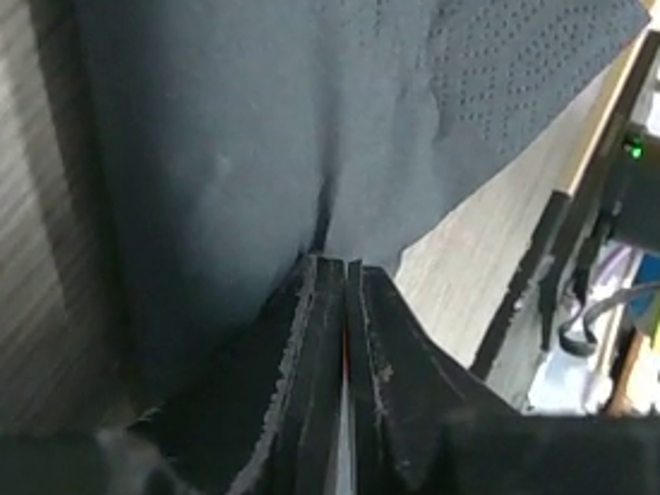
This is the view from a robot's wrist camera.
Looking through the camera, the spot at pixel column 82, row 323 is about 11.3 centimeters away.
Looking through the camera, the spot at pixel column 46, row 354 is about 10.9 centimeters away.
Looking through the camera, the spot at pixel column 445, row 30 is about 14.5 centimeters away.
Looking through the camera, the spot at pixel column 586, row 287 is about 47.2 centimeters away.
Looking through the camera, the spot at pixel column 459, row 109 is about 15.6 centimeters away.
